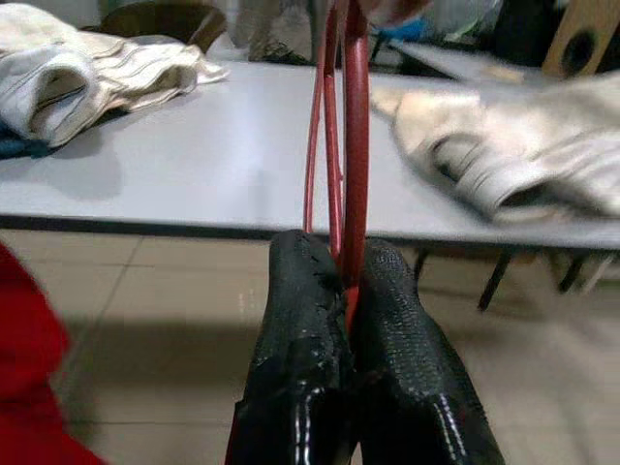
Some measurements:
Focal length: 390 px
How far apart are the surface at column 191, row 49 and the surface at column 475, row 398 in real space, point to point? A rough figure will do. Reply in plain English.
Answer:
The real-world distance between the surface at column 191, row 49 and the surface at column 475, row 398 is approximately 76 cm.
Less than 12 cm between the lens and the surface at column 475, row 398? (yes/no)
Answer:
yes
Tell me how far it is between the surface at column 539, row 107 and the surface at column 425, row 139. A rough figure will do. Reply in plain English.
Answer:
Measured point to point, the surface at column 539, row 107 and the surface at column 425, row 139 are 23 cm apart.
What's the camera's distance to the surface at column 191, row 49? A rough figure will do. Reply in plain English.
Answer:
Seen from the camera, the surface at column 191, row 49 lies at a depth of 70 cm.
